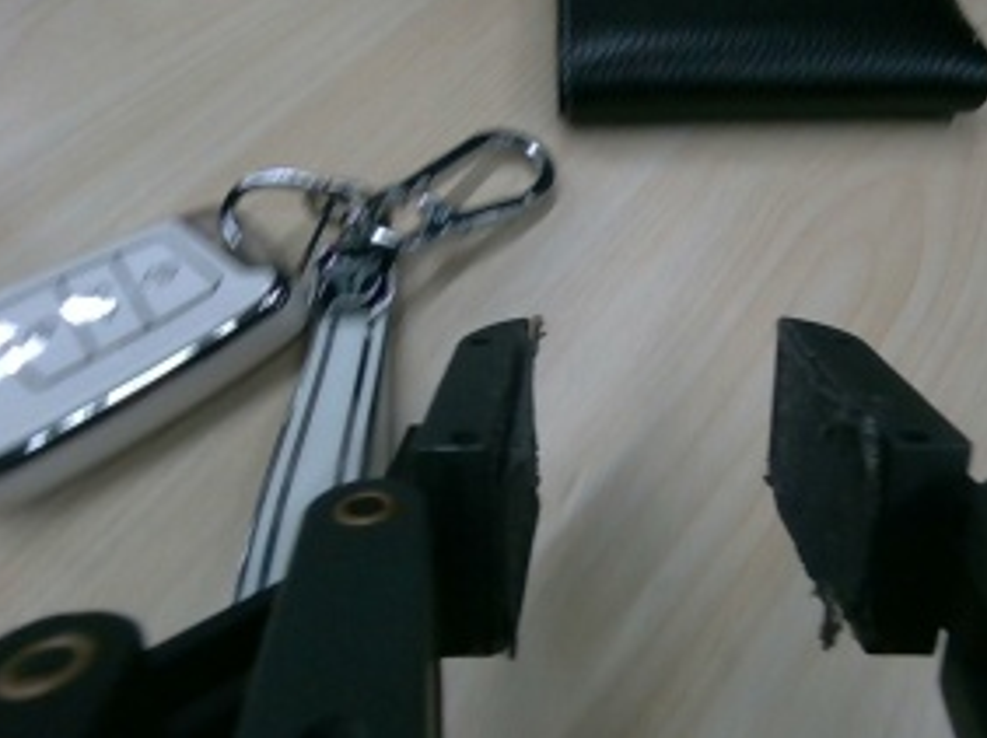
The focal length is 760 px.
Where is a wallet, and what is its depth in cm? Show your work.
Position in the image: (747, 12)
Endpoints: (561, 13), (960, 13)
Span in the image = 960 - 561 = 399 px
Actual span: about 9.3 cm
Depth = focal length * actual span / span in the image = 760 * 9.3 / 399 = 17.7 cm
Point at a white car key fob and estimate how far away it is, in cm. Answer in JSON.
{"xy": [61, 369], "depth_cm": 12.7}
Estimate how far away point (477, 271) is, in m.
0.157
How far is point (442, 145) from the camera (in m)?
0.174
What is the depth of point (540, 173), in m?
0.166
